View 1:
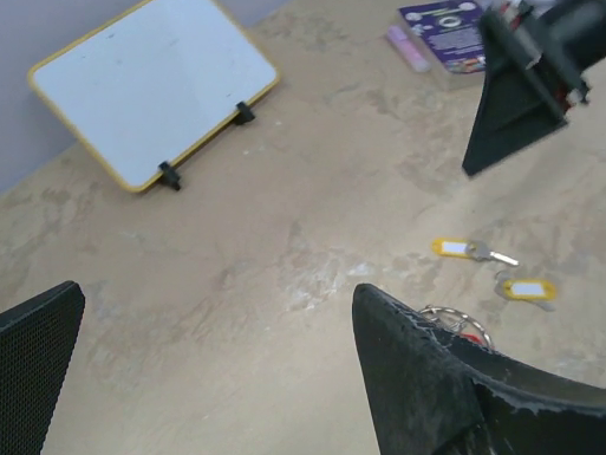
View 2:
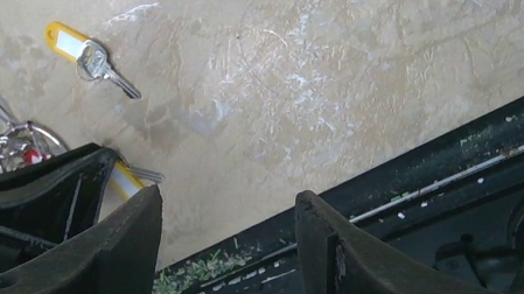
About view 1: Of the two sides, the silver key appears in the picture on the right.
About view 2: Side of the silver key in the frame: left.
